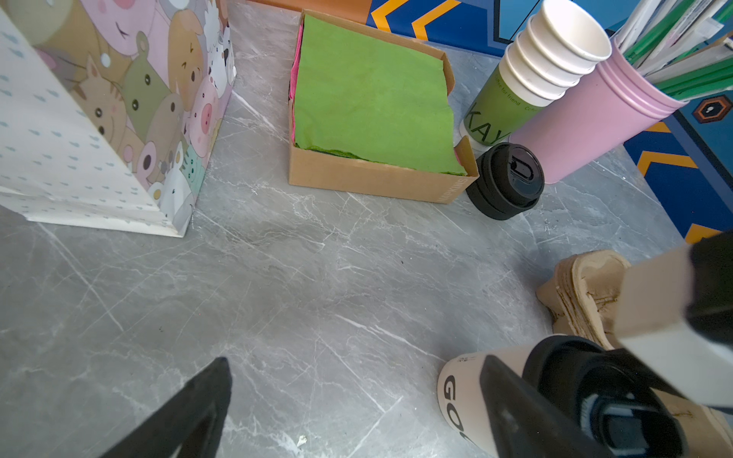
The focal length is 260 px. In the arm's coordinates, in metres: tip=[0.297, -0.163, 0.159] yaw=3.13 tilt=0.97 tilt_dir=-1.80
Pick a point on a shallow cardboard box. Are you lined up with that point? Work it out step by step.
Shallow cardboard box: at (368, 178)
Spot straight below the gripper: (306, 366)
Error right in the picture ≈ 0.045 m
Error up in the picture ≈ 0.167 m
Picture right, in the arm's axes = (cos(yaw), sin(yaw)) = (cos(3.13), sin(3.13)) = (-1.000, 0.012)
Picture up, in the arm's axes = (-sin(yaw), cos(yaw)) = (-0.012, -1.000)
Move = error right × picture right + error up × picture up = 0.045 × (-1.000, 0.012) + 0.167 × (-0.012, -1.000) = (-0.047, -0.166) m
New position = tip + move = (0.297, -0.163) + (-0.047, -0.166) = (0.250, -0.329) m
Distance to move = √((-0.047)² + (-0.166)²) = 0.173 m
Lined up (within 0.02 m)? 0.173 ≥ 0.02, so no
